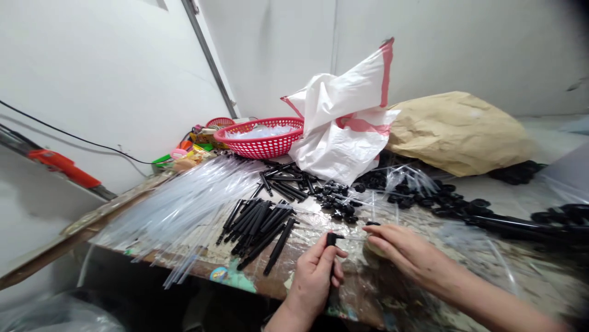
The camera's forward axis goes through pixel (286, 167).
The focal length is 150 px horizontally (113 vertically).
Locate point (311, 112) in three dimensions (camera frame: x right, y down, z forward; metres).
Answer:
(0.090, -0.258, 0.518)

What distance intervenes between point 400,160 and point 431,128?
0.495 feet

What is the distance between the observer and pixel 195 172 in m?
0.559

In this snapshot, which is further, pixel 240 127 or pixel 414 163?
pixel 240 127

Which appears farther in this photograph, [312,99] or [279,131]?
[279,131]

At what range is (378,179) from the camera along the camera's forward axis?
46.2cm

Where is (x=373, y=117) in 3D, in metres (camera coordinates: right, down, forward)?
(0.305, -0.233, 0.512)

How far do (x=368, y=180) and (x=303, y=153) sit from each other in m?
0.248

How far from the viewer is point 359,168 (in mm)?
446

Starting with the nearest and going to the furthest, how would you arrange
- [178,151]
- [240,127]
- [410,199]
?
[410,199], [178,151], [240,127]

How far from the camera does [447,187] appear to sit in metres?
0.412

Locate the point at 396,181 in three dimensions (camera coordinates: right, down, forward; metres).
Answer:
(0.343, 0.054, 0.454)

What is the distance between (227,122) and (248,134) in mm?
341

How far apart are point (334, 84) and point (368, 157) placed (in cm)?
32.1

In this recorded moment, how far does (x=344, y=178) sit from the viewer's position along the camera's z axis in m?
0.442

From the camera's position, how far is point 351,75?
43.3 centimetres

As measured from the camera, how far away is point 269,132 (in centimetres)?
73.3

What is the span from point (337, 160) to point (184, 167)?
57.2 cm

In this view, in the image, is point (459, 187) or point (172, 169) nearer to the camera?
point (459, 187)

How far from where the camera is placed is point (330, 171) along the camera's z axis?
18.26 inches

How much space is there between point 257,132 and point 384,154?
0.573 meters

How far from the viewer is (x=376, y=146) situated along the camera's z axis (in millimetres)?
447

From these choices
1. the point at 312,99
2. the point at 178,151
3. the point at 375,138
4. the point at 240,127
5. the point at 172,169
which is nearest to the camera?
the point at 375,138
